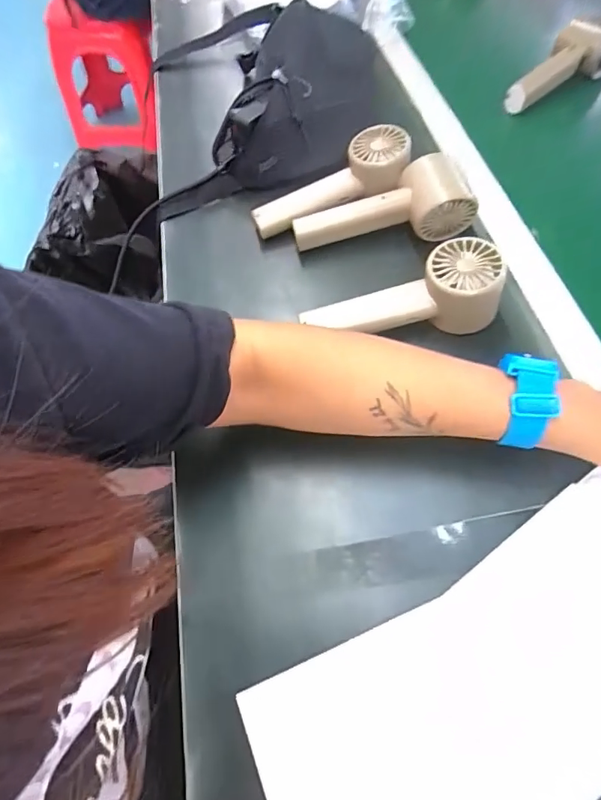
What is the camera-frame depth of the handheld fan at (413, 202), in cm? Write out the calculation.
Edge pixels: (299, 250), (459, 171)
Physical size parallel to the image plane: about 16.7 cm
Size in the image = sqrt((459 - 299)^2 + (250 - 171)^2) = 178 px
Focal length: about 470 px
Depth = focal length * physical size / size in the image = 470 * 16.7 / 178 = 44.1 cm
